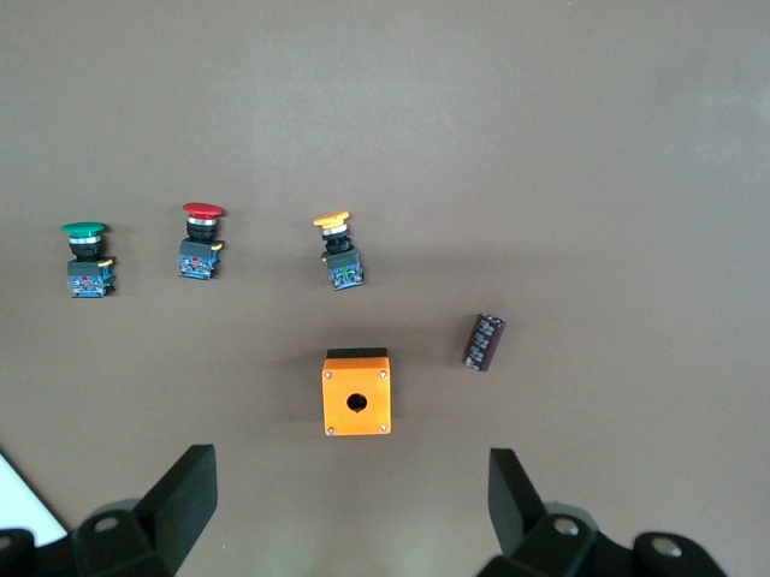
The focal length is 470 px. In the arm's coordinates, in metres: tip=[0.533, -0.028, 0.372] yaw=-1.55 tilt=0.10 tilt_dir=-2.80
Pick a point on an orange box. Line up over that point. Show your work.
Orange box: at (356, 373)
Where the gripper would land: (364, 276)
Error right in the image: about -0.010 m
Error up in the image: about -0.096 m
Image right, in the arm's axes = (cos(yaw), sin(yaw)) = (cos(-1.55), sin(-1.55)) = (0.021, -1.000)
Image up, in the arm's axes = (-sin(yaw), cos(yaw)) = (1.000, 0.021)
Move = error right * image right + error up * image up = -0.010 * (0.021, -1.000) + (-0.096) * (1.000, 0.021) = (-0.096, 0.008) m
Goal = tip + move = (0.533, -0.028) + (-0.096, 0.008) = (0.437, -0.020) m
Distance to move = sqrt((-0.096)^2 + 0.008^2) = 0.096 m
Already lined up (within 0.02 m)? 0.096 >= 0.02, so no
